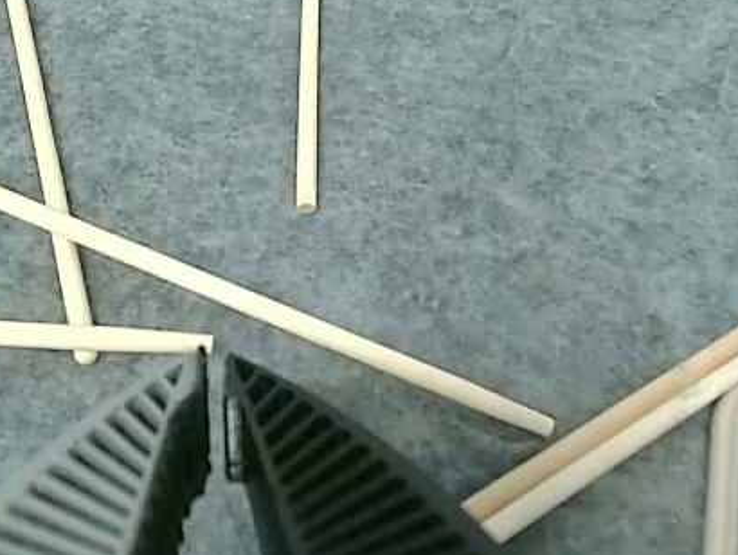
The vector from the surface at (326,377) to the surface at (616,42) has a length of 6.1 inches.
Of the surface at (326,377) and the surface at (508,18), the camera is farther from the surface at (508,18).
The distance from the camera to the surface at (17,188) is 8.1 inches.
